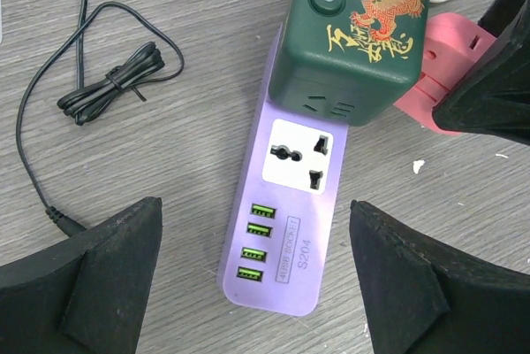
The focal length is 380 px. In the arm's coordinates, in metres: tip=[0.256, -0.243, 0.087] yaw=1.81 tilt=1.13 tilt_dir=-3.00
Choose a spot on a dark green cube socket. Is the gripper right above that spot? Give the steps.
Dark green cube socket: at (348, 64)
Spot straight below the gripper: (239, 220)
Error right in the image ≈ 0.033 m
Error up in the image ≈ 0.054 m
Image right, in the arm's axes = (cos(yaw), sin(yaw)) = (cos(1.81), sin(1.81)) = (-0.237, 0.972)
Image up, in the arm's axes = (-sin(yaw), cos(yaw)) = (-0.972, -0.237)
Move = error right × image right + error up × image up = 0.033 × (-0.237, 0.972) + 0.054 × (-0.972, -0.237) = (-0.060, 0.019) m
Target = tip + move = (0.256, -0.243) + (-0.060, 0.019) = (0.196, -0.224) m
Distance to move = √((-0.060)² + 0.019²) = 0.063 m
Lined up (within 0.02 m)? 0.063 ≥ 0.02, so no
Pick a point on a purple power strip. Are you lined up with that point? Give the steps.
Purple power strip: at (270, 273)
Spot straight below the gripper: (239, 220)
Error right in the image ≈ 0.015 m
Error up in the image ≈ -0.025 m
Image right, in the arm's axes = (cos(yaw), sin(yaw)) = (cos(1.81), sin(1.81)) = (-0.237, 0.972)
Image up, in the arm's axes = (-sin(yaw), cos(yaw)) = (-0.972, -0.237)
Move = error right × image right + error up × image up = 0.015 × (-0.237, 0.972) + (-0.025) × (-0.972, -0.237) = (0.021, 0.021) m
Target = tip + move = (0.256, -0.243) + (0.021, 0.021) = (0.277, -0.222) m
Distance to move = √(0.021² + 0.021²) = 0.030 m
Lined up (within 0.02 m)? 0.030 ≥ 0.02, so no
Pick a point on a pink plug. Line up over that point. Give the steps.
Pink plug: at (458, 42)
Spot straight below the gripper: (239, 220)
Error right in the image ≈ 0.082 m
Error up in the image ≈ 0.069 m
Image right, in the arm's axes = (cos(yaw), sin(yaw)) = (cos(1.81), sin(1.81)) = (-0.237, 0.972)
Image up, in the arm's axes = (-sin(yaw), cos(yaw)) = (-0.972, -0.237)
Move = error right × image right + error up × image up = 0.082 × (-0.237, 0.972) + 0.069 × (-0.972, -0.237) = (-0.087, 0.063) m
Target = tip + move = (0.256, -0.243) + (-0.087, 0.063) = (0.169, -0.180) m
Distance to move = √((-0.087)² + 0.063²) = 0.107 m
Lined up to begin with (within 0.02 m)? 0.107 ≥ 0.02, so no
